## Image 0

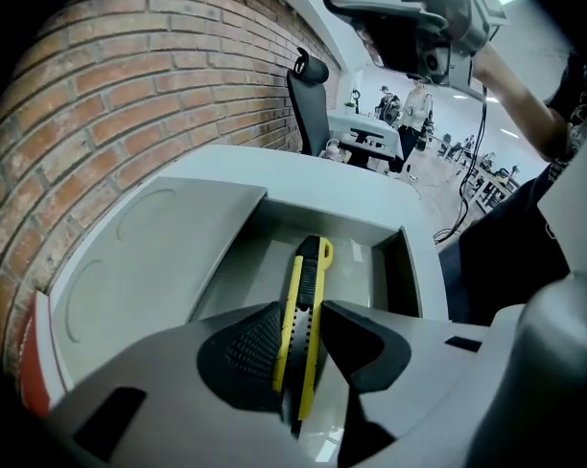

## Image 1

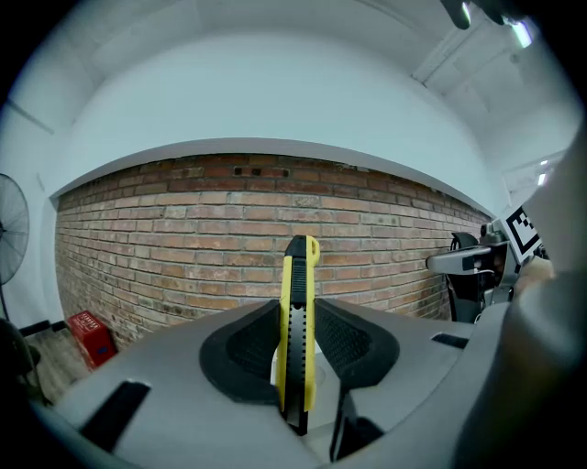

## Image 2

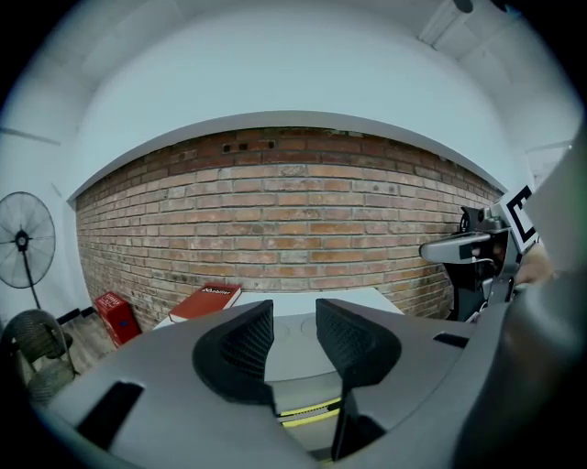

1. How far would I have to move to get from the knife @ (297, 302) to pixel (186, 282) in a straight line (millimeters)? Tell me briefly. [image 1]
Straight line: 551 millimetres.
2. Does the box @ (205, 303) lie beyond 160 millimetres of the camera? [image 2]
yes
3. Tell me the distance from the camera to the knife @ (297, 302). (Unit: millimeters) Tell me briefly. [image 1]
About 100 millimetres from the camera.
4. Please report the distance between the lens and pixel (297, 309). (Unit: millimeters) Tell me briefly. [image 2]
Depth: 449 millimetres.
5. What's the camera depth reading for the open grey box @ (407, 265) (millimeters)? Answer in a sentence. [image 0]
It's about 113 millimetres away.
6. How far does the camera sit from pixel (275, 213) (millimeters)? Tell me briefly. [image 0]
About 158 millimetres from the camera.
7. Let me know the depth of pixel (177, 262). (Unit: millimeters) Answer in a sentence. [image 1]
Pixel (177, 262) sits about 438 millimetres away.
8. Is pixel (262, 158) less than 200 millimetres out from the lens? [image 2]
no
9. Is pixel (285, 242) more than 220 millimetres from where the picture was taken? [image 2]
yes
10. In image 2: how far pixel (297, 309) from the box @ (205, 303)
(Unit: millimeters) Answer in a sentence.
That's roughly 316 millimetres.
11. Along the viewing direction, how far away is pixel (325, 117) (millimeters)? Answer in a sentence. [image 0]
Pixel (325, 117) sits about 808 millimetres away.
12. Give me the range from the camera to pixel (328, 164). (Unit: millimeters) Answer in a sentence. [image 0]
I'd estimate 289 millimetres.
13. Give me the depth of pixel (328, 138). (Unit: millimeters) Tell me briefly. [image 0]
Estimated at 892 millimetres.
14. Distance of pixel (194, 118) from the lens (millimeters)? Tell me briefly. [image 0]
Around 301 millimetres.
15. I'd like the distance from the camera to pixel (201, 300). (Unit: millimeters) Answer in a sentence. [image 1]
Pixel (201, 300) sits about 441 millimetres away.
